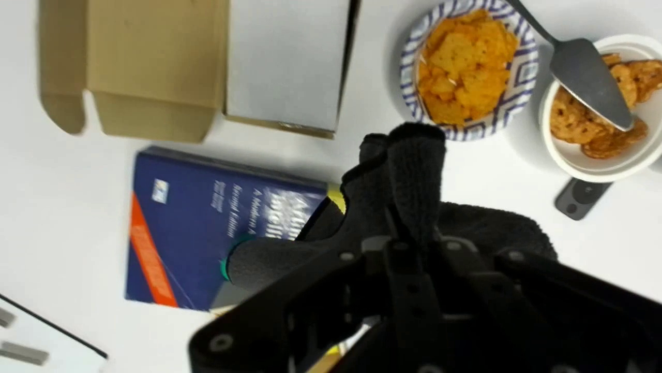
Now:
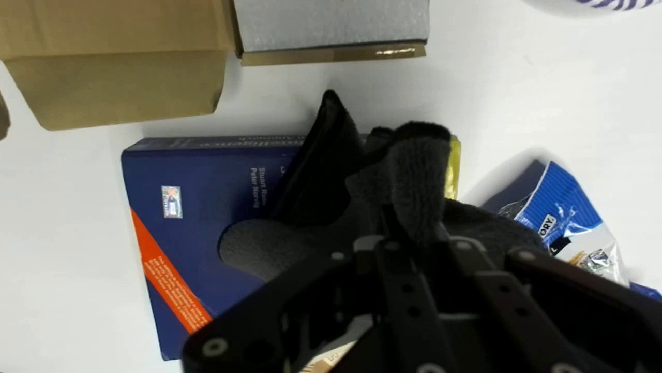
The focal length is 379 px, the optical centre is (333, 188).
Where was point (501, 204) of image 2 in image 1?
hidden
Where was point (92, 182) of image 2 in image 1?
[107, 166]
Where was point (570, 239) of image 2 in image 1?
hidden
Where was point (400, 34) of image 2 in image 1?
[319, 123]
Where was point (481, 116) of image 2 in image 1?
hidden
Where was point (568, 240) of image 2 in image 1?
hidden
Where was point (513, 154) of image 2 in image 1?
hidden
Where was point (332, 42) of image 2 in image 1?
[280, 119]
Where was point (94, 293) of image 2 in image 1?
[84, 244]
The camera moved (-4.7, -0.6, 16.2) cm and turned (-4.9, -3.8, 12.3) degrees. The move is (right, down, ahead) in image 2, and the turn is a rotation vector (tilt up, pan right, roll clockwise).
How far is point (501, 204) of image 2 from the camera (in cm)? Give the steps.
Match in image 1: hidden, so can't triangulate
Depth by eye ≈ 33.2 cm
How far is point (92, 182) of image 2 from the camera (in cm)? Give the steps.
Match in image 1: (107, 166)
Lens distortion: small
With the camera's turn undone = (107, 166) rotated by (4.9, 3.8, -12.3) degrees = (136, 180)
Shift in x = 136 − 92 = 44 px
Pixels from centre = 136 − 333 = -197 px
Depth = (focal length × move right − pixels from centre × move ahead) ÷ shift = (379 × (-4.7) − (-197) × 16.2) ÷ 44 = (-1781.3 − (-3191.4)) ÷ 44 = 1410.1 ÷ 44 = 32.0 cm
